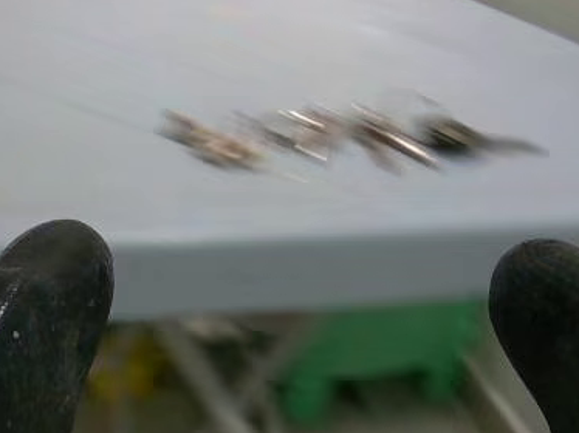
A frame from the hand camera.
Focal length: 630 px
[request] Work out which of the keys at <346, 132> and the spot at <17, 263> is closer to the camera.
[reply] The spot at <17, 263>.
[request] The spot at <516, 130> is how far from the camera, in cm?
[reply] 43.4 cm.
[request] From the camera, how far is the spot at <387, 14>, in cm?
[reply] 75.5 cm.
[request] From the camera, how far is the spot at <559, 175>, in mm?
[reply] 380 mm.
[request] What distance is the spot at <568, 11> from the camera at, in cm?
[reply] 93.5 cm.
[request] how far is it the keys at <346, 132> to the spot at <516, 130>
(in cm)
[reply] 12.4 cm.
